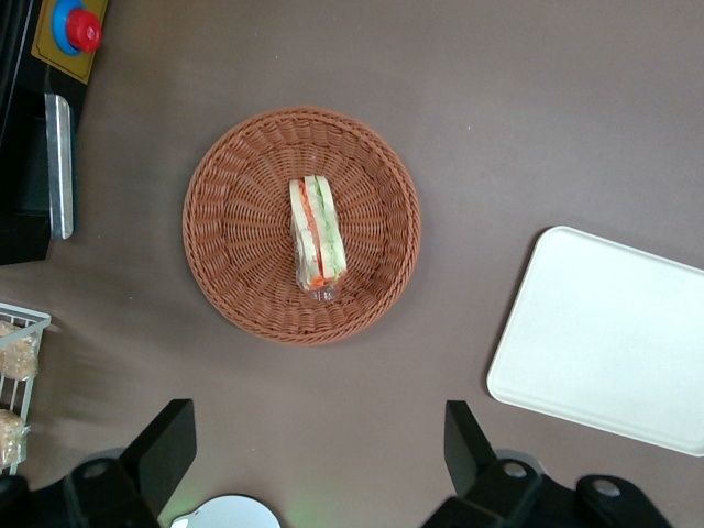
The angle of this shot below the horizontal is 82 deg.
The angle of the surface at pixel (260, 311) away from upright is 47 deg.
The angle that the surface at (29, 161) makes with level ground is 85 deg.
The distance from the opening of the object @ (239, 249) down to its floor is 0.043 meters.
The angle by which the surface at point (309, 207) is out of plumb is 47 deg.
